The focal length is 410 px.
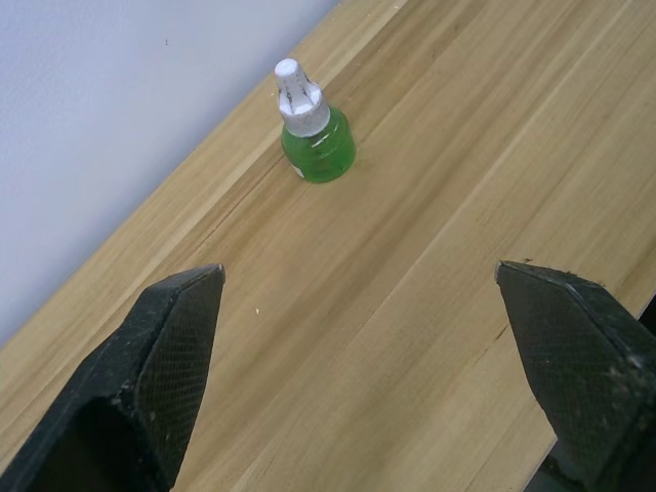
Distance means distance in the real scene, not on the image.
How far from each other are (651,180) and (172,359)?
0.823 ft

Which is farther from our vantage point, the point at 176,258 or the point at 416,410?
the point at 176,258

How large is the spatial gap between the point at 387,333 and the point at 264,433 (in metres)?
0.084

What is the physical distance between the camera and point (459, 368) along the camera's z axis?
0.201 meters

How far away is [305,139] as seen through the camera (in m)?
0.242

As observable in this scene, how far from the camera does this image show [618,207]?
21.0 centimetres

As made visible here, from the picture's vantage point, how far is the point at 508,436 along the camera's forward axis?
0.608 feet

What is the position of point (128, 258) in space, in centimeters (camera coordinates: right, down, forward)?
(-14.4, 1.0, 29.1)

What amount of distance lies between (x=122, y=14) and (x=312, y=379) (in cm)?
26.1

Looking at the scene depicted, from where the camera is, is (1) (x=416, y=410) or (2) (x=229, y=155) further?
(2) (x=229, y=155)

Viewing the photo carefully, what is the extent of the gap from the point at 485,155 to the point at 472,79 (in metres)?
0.062

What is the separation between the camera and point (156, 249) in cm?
28.7

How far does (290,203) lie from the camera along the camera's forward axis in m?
0.268

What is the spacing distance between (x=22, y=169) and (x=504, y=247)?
0.311 meters

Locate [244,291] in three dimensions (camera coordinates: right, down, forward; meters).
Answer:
(-0.052, 0.029, 0.251)

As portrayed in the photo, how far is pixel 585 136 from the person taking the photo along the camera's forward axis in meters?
0.230

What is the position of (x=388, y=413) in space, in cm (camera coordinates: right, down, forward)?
(3.1, 8.5, 20.1)

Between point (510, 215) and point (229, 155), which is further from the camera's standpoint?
point (229, 155)

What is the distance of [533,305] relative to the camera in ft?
0.285

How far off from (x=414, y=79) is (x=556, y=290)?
0.779 feet

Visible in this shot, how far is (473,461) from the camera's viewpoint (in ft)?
0.609
